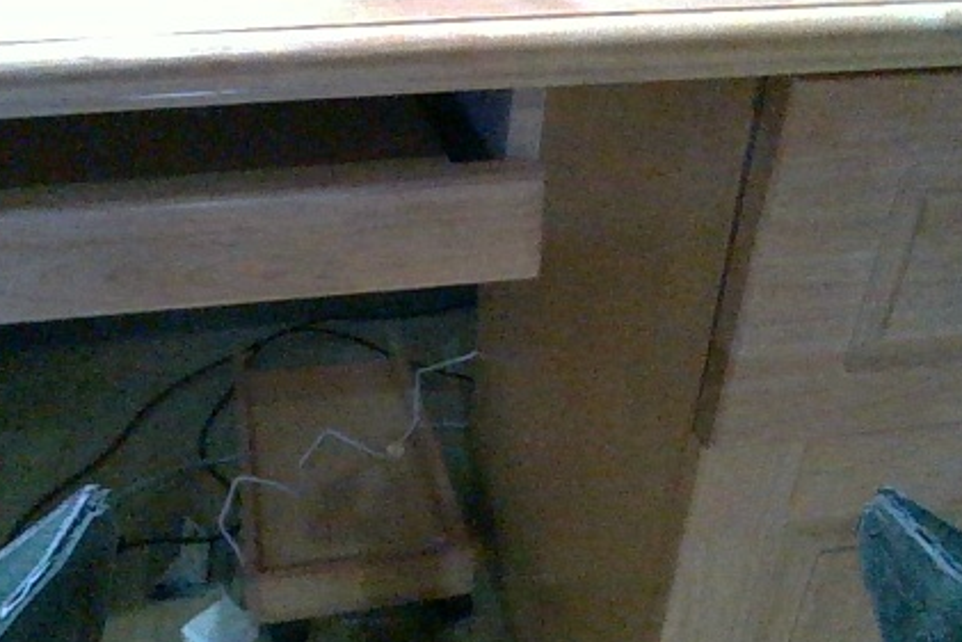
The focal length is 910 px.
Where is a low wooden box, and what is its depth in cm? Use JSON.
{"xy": [371, 531], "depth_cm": 100.6}
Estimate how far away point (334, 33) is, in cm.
31.3
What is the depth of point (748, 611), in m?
0.539
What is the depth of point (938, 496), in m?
0.500
